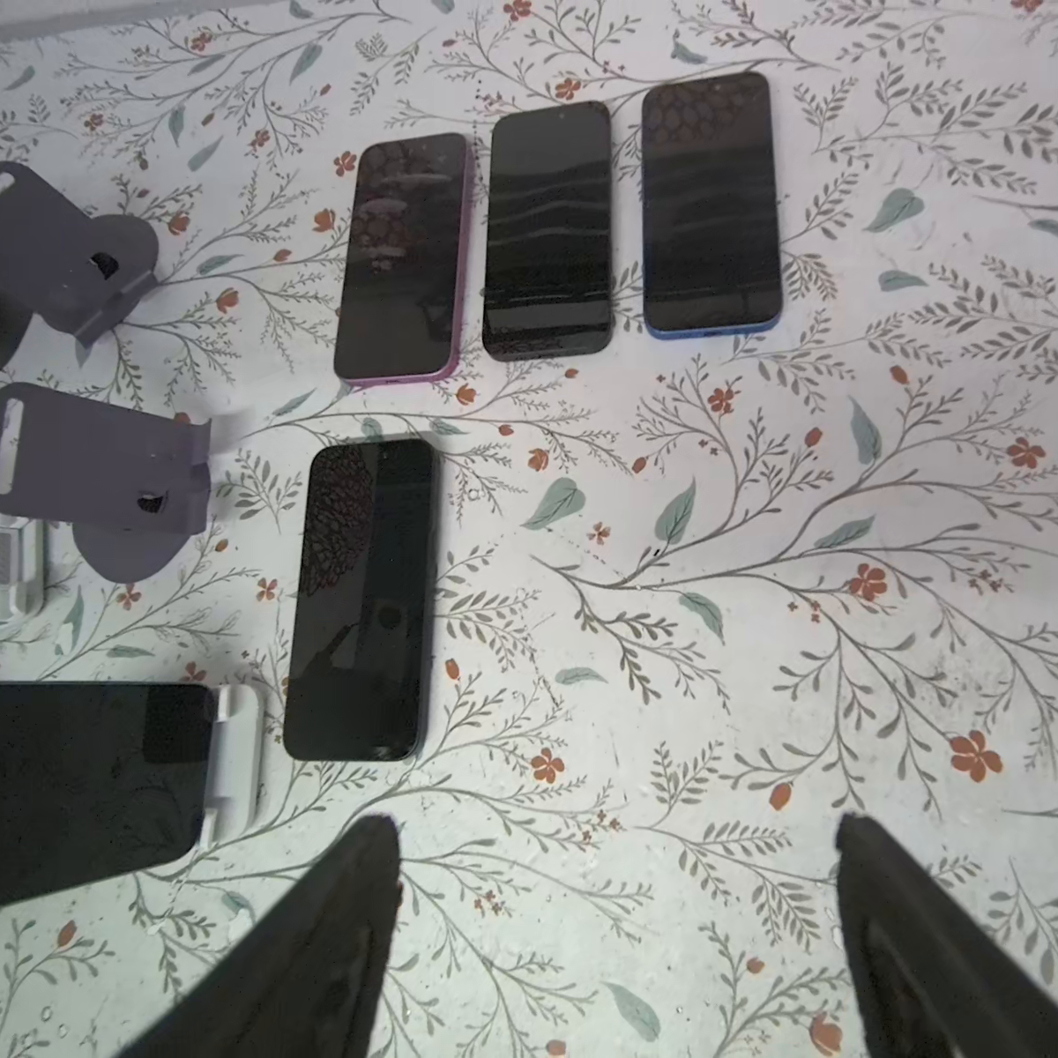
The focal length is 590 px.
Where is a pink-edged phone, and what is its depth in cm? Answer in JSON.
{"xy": [398, 317], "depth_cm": 32.9}
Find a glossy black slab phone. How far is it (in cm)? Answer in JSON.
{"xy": [368, 541], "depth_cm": 29.8}
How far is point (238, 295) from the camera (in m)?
0.36
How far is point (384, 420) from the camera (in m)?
0.33
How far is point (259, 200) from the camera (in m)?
0.38
